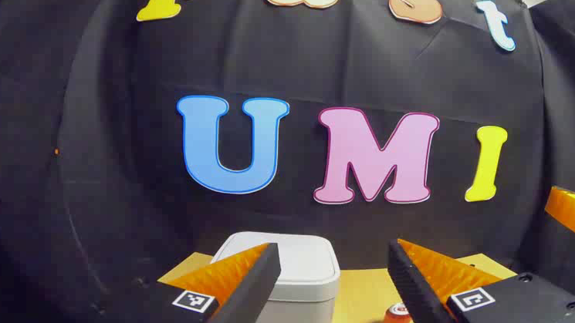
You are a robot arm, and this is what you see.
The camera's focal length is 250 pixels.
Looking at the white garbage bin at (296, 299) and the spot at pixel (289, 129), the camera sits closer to the white garbage bin at (296, 299).
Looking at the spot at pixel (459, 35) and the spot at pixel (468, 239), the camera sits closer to the spot at pixel (459, 35).
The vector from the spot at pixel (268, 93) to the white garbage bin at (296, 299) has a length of 566 mm.
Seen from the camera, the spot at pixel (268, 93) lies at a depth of 659 mm.
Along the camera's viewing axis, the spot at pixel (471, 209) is 668 mm out.
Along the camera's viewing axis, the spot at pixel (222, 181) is 716 mm out.
